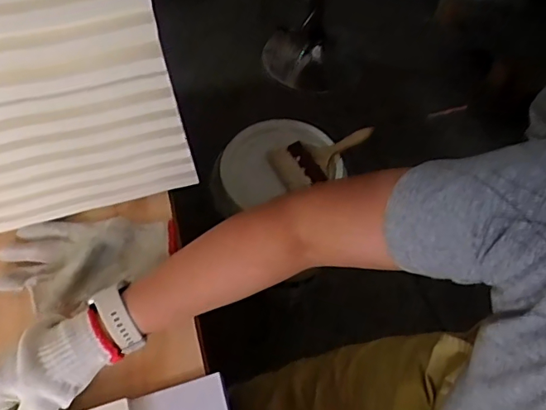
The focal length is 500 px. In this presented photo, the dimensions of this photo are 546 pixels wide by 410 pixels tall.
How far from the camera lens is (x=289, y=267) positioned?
43.6 cm

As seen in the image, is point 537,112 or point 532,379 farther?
point 537,112

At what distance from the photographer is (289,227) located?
42.2 cm

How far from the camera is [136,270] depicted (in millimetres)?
493

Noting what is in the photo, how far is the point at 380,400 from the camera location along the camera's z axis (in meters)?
0.608

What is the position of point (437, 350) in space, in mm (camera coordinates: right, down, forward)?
(188, 167, 568)

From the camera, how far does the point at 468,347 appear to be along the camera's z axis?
1.814 ft

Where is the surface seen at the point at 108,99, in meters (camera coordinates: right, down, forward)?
(-0.135, -0.087, 0.409)

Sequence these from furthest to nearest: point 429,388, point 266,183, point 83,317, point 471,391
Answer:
point 266,183
point 429,388
point 83,317
point 471,391

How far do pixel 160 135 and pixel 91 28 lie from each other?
0.131m

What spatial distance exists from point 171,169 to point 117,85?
13.0 cm

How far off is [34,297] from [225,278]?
187 millimetres

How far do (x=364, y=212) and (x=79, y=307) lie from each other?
0.935ft

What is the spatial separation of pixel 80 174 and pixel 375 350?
43.3 cm

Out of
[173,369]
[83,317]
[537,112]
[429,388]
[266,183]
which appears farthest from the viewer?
[537,112]

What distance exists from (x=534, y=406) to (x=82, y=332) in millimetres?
321

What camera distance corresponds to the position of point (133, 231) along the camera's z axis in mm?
500

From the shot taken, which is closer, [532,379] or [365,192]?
[532,379]

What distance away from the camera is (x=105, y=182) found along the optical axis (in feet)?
1.658

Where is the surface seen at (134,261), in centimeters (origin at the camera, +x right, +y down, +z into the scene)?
(-13.8, 5.6, 49.6)

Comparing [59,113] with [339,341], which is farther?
[339,341]

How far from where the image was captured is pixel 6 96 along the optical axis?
386 millimetres

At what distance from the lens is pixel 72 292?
47.5cm
